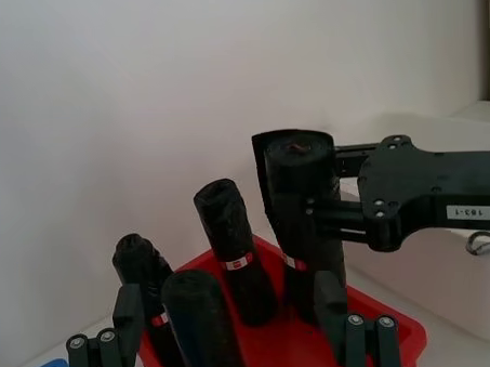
So how far away from us is the black roll at (220,204) in this picture? -> 397 millimetres
How wide does the black roll at (220,204) measure? -> 39 millimetres
